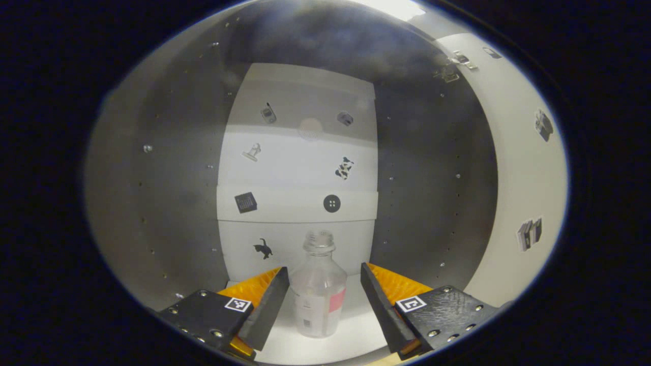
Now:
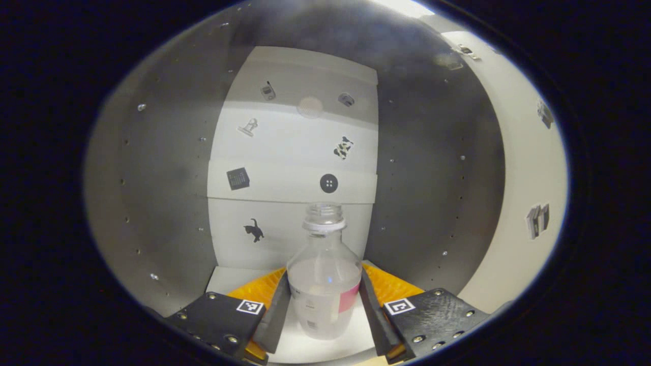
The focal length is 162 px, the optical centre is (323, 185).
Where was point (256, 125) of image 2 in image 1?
[259, 150]
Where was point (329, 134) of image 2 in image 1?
[330, 156]
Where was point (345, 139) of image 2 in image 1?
[345, 159]
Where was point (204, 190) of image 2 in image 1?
[215, 214]
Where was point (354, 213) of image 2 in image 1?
[357, 229]
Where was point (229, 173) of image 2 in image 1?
[236, 197]
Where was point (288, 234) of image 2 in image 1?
[295, 251]
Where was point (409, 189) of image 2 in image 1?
[408, 206]
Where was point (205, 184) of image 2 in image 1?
[215, 209]
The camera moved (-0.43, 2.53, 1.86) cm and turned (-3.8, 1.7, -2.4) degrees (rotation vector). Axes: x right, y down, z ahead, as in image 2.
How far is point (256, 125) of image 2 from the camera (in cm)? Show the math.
Same point in image 1: (259, 150)
Lens distortion: too large to triangulate
Depth by eye ≈ 28.2 cm
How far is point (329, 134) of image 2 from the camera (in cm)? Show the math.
Same point in image 1: (330, 156)
Lens distortion: too large to triangulate
Depth by eye ≈ 33.5 cm
